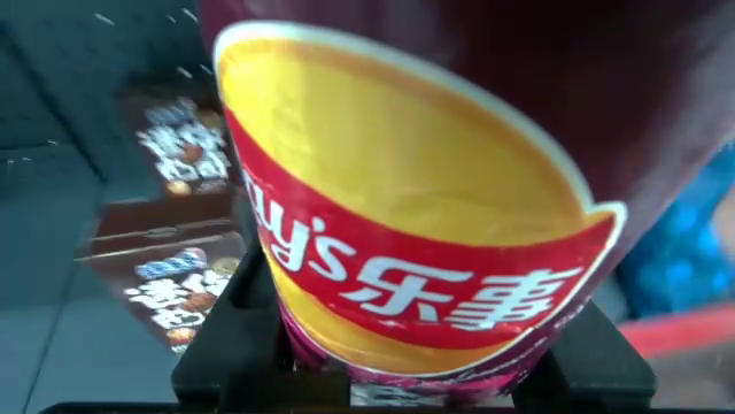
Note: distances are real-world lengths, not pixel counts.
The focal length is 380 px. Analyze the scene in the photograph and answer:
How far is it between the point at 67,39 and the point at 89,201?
20.5cm

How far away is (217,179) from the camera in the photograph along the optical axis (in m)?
0.439

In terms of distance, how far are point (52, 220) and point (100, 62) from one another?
0.212 metres

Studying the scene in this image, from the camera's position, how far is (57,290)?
0.395 m

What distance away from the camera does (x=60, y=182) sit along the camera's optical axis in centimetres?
46.3

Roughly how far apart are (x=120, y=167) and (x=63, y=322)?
194 mm

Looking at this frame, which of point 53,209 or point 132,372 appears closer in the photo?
point 132,372

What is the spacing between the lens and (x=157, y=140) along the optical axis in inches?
15.37

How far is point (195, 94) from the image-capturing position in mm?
374

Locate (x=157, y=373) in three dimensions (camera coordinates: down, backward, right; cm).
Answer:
(15.4, -34.4, -19.2)

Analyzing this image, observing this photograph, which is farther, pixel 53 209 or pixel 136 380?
pixel 53 209

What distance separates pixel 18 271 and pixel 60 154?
0.452ft

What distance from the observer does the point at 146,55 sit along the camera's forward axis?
0.391m

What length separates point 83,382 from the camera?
33.7 cm

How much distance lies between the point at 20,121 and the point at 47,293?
0.616 ft

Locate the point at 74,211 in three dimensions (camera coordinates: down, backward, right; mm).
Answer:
(6, -467, -366)

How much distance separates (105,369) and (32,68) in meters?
0.303

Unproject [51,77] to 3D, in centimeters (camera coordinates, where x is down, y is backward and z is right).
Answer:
(-13.1, -38.1, -32.2)

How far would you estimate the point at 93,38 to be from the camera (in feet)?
1.205

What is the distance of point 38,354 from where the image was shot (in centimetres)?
35.3
